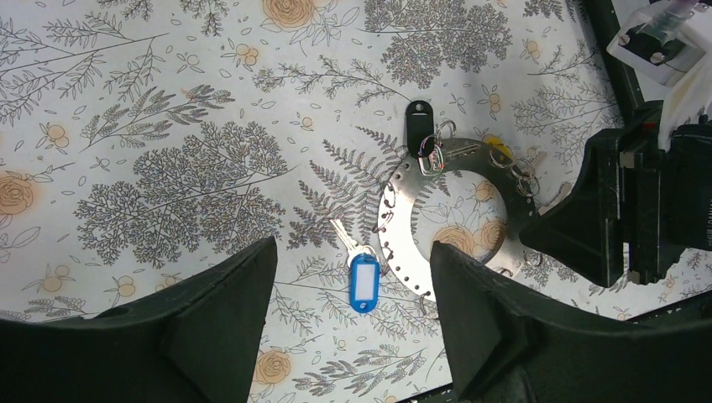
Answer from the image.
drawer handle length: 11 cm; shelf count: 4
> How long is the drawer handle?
The drawer handle is 11 cm long.
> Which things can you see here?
There is a flat metal ring with tags and small rings on it, a blue-tagged key, a floral-patterned cloth and black gripper parts.
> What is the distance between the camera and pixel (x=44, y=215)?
25.0 cm.
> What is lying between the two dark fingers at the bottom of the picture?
A key with a blue tag
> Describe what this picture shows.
A robot or hand-held gripper looks down at a floral cloth where a tagged key lies beside a flat metal ring holding other tags and small rings.
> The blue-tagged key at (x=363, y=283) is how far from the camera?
28.7 cm.
